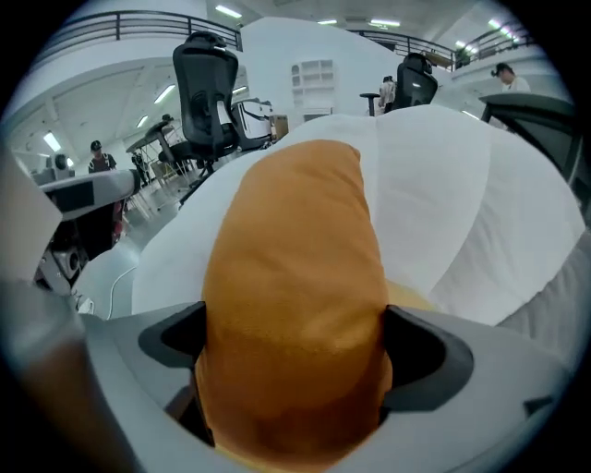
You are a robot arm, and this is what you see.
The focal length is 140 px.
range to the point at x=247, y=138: 246 centimetres
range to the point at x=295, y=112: 240 centimetres
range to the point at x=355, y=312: 10 centimetres
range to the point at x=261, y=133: 252 centimetres
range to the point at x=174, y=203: 110 centimetres
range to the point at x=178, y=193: 126 centimetres
